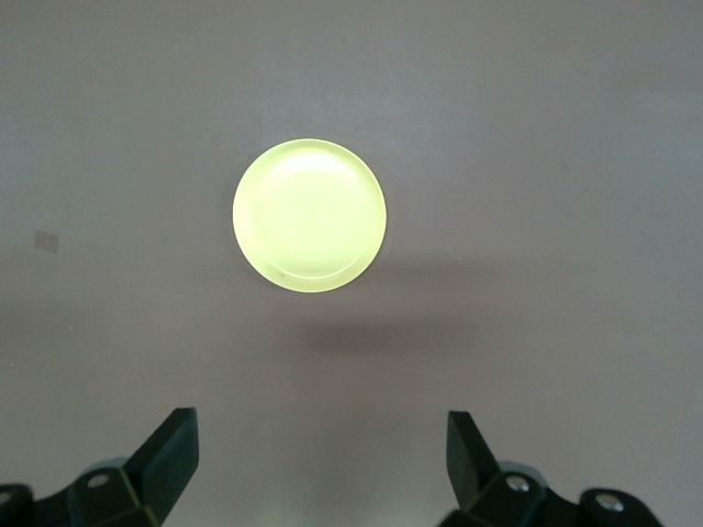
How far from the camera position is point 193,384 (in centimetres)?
57.0

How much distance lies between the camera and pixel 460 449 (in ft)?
0.424

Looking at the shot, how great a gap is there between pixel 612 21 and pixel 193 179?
53.7 centimetres

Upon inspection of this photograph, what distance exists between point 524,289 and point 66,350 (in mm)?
610

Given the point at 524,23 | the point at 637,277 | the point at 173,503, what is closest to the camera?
the point at 173,503

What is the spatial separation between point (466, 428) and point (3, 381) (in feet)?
2.226

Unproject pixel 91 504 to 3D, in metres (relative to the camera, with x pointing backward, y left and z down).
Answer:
(-0.097, 0.060, 0.055)

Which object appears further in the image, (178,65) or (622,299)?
(622,299)

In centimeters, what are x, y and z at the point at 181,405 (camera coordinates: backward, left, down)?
(-57.4, 23.4, 19.1)

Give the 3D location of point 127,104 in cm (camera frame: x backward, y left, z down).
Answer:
(-51.4, 27.6, -19.6)

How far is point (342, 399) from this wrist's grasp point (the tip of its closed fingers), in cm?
42.5

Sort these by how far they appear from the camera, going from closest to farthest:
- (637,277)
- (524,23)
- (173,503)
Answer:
1. (173,503)
2. (524,23)
3. (637,277)

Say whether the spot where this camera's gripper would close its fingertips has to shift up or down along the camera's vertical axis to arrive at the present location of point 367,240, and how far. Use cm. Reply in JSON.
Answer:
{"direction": "up", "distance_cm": 9.0}

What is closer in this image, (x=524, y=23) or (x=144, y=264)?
(x=524, y=23)

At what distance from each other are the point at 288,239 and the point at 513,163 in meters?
0.296

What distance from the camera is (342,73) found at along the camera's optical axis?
50.8 cm

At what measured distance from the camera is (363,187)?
1.729ft

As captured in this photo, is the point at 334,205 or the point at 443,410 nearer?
the point at 334,205

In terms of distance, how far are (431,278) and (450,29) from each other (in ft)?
0.986

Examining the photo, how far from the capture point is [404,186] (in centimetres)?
52.9

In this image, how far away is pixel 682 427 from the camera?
0.572 metres

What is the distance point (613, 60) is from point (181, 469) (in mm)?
604

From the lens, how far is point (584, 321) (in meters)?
0.553

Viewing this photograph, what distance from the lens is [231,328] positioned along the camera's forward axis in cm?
55.8

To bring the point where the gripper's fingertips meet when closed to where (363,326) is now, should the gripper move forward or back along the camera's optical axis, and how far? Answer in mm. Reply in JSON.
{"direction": "forward", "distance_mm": 393}

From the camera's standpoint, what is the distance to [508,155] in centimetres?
52.2

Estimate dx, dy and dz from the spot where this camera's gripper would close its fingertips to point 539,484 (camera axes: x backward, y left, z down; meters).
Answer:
(0.059, -0.057, -0.005)
